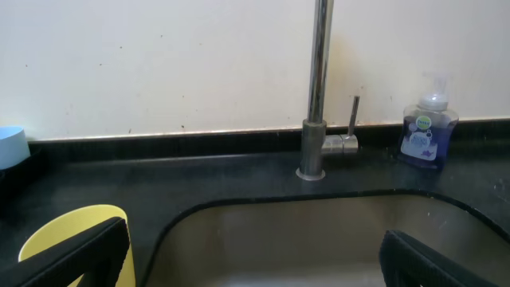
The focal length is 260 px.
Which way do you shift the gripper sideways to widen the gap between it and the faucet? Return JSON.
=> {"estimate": "left"}
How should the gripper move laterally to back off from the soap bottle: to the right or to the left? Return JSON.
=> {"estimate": "left"}
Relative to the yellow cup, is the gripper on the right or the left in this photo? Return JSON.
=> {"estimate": "right"}
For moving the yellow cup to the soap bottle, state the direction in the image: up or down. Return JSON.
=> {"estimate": "up"}
